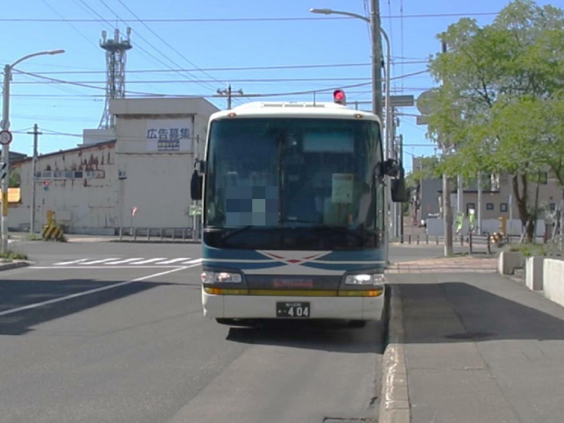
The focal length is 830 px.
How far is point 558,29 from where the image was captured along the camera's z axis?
2731 centimetres

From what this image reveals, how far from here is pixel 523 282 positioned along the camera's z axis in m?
20.8

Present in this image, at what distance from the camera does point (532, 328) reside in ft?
41.0

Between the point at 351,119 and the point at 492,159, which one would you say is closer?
the point at 351,119

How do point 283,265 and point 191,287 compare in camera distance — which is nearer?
point 283,265

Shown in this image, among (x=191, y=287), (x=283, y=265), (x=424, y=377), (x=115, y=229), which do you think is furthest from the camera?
(x=115, y=229)

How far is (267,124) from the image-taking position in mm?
12135

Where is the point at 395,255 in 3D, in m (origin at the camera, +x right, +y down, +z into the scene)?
(5.85, 2.25, 42.70)

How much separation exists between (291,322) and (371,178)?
3458mm

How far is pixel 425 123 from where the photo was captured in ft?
103

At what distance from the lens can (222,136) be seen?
1215cm

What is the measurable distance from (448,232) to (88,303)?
21.9m

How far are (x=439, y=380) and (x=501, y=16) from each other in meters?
22.6

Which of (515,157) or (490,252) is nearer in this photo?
(515,157)

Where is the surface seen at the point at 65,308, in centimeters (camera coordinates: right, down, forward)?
(-422, 190, 1622)

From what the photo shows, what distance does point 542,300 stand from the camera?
54.0 ft

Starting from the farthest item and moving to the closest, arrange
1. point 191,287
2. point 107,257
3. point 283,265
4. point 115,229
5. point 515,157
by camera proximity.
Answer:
1. point 115,229
2. point 107,257
3. point 515,157
4. point 191,287
5. point 283,265

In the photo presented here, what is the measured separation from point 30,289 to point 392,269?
12.5 m

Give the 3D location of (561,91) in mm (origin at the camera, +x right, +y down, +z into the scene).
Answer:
(8883, -3805, 26269)

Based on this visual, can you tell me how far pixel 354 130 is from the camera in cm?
1206

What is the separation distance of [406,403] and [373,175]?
481 cm

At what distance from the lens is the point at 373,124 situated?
1216 cm

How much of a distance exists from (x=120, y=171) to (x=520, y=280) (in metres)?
53.7
